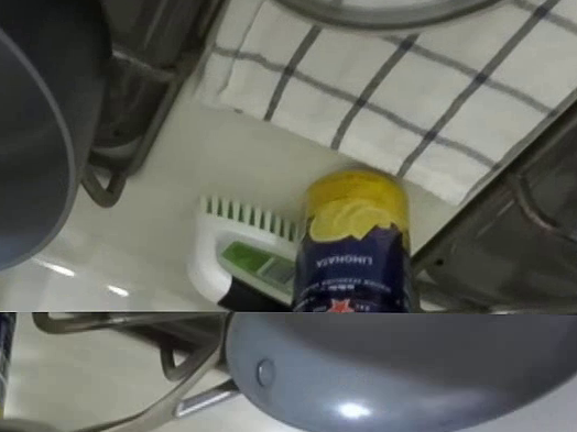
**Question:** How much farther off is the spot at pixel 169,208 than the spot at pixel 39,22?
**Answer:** approx. 18.5 cm

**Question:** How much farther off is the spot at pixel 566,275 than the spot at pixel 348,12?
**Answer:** approx. 13.4 cm

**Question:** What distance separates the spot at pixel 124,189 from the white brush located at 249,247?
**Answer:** approx. 7.9 cm

